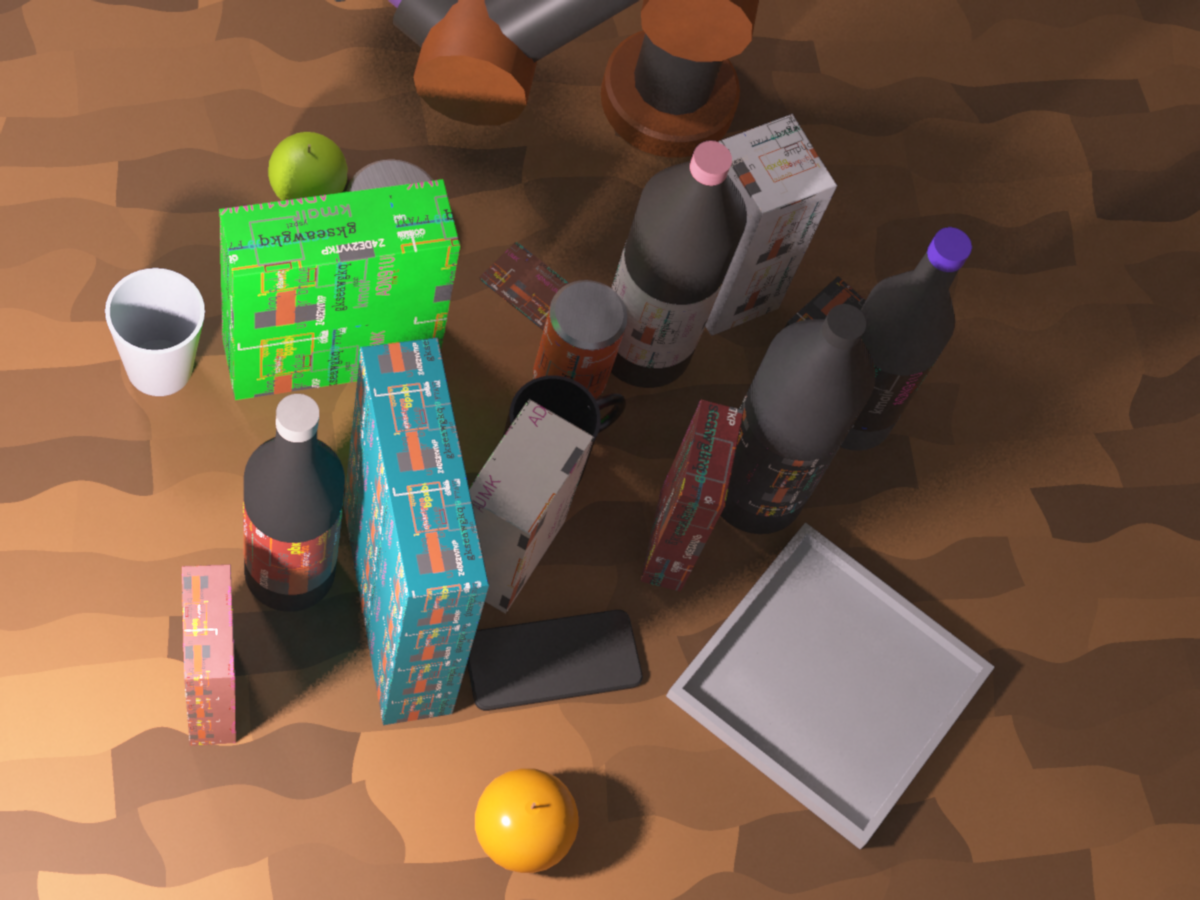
Operator: Length of the straight line joining the point at column 542, row 781 and the point at column 430, row 79 (feet)? A rough figure will do. Write numbers in words.
Robot: two feet
Operator: From the camera's point of view, is the box @ column 774, row 218 more than 8.2 feet away?
Robot: no
Operator: Which sits in front relative to the camera, the point at column 454, row 461 or the point at column 1117, row 381?
Robot: the point at column 454, row 461
Operator: Given the point at column 422, row 461 and the point at column 430, row 79, return the one closer to the camera.
Robot: the point at column 422, row 461
Operator: Length of the straight line joining the box @ column 774, row 218 and the point at column 442, row 286 (feet)? A rough figure will do. Write numbers in words.
Robot: one foot
Operator: What distance is the bottle @ column 907, row 334 from the camera at (feet)? A rough figure will do. Write numbers in words.
Robot: six feet
Operator: How far is the point at column 542, row 781 from where the picture was taken (feet)? A rough figure will do. Write numbers in words.
Robot: five feet
